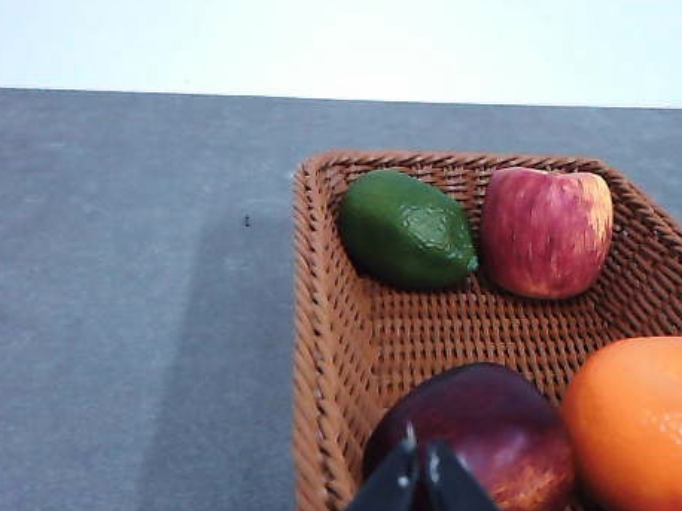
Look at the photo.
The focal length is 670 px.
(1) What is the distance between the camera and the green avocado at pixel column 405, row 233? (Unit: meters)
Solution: 0.348 meters
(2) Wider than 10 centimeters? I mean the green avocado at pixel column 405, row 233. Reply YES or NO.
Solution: NO
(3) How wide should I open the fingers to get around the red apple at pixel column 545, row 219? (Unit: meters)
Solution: 0.066 meters
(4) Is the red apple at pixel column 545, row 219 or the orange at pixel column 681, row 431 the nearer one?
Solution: the orange
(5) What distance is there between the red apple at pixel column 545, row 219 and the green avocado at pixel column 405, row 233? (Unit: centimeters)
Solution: 7.1 centimeters
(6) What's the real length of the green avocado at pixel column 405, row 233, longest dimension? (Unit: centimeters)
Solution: 8.0 centimeters
